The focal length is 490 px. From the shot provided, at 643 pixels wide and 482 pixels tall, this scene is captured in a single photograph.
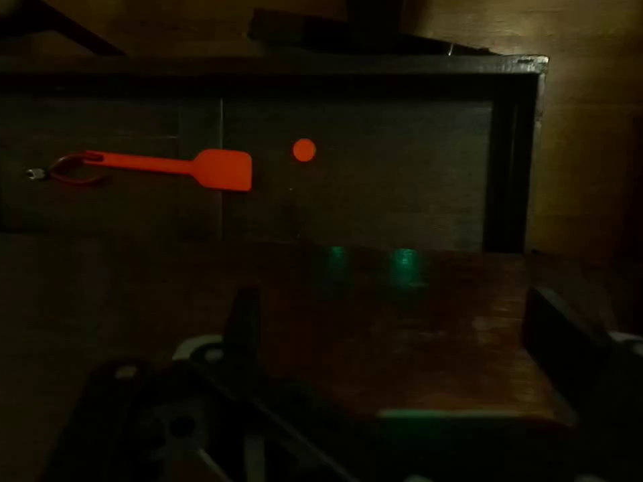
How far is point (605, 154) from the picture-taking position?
1.30 meters

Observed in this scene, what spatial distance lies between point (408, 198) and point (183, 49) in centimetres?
94.6

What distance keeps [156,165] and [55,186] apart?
0.17 meters

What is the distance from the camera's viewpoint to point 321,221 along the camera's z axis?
2.343 feet

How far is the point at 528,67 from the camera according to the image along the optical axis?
58.5cm

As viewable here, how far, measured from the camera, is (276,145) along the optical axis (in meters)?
0.70

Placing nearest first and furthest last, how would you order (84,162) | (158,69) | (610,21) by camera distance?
1. (158,69)
2. (84,162)
3. (610,21)

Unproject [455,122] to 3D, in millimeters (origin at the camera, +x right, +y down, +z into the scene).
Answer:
(182, -161, 676)

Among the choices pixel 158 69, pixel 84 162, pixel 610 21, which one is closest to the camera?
pixel 158 69

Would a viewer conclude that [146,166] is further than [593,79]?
No

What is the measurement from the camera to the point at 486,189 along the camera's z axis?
0.69 meters

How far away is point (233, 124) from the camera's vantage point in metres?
0.70

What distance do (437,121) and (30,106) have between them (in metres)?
0.60

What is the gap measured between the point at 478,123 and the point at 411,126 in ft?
0.29

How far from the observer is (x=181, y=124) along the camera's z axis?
0.70 metres

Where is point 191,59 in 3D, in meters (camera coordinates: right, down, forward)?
(-0.167, -0.233, 0.624)

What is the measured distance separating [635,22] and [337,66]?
104.3 centimetres

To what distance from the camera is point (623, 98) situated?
1.28 m

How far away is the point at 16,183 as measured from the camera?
0.74m

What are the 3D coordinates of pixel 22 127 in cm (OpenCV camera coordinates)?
(-45.3, -17.2, 72.8)

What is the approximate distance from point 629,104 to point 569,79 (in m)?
0.16

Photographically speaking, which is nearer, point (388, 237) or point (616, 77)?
point (388, 237)

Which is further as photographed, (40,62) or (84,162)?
(84,162)
